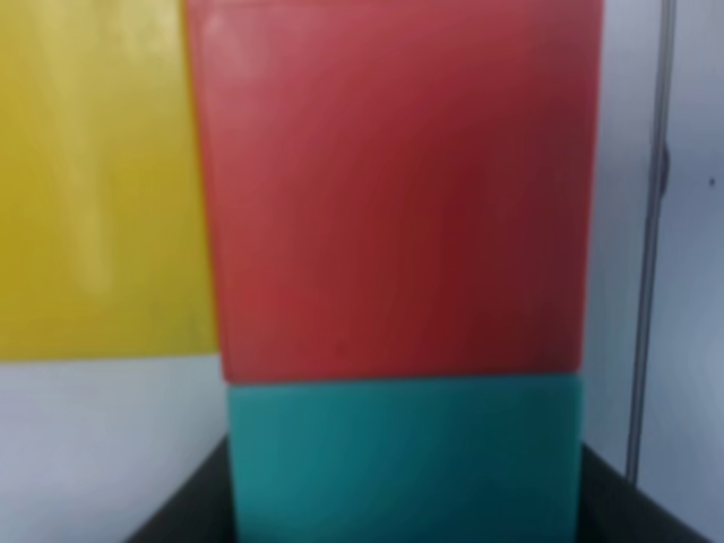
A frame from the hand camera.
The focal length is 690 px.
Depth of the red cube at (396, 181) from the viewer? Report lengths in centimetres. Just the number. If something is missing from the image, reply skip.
7.5
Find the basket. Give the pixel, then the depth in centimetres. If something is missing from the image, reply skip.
skip
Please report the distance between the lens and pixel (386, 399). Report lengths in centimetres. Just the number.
8.2
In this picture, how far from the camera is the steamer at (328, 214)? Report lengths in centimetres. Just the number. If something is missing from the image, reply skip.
skip
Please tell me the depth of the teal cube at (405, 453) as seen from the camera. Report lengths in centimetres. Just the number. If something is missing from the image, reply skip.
8.4
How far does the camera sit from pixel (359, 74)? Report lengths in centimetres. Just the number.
7.2
